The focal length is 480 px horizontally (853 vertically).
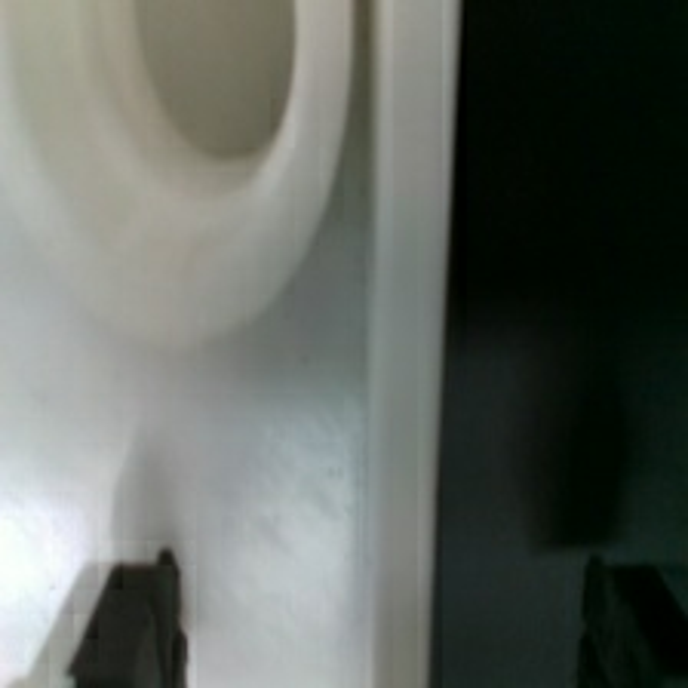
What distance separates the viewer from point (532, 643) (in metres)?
0.112

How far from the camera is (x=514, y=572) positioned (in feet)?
0.354
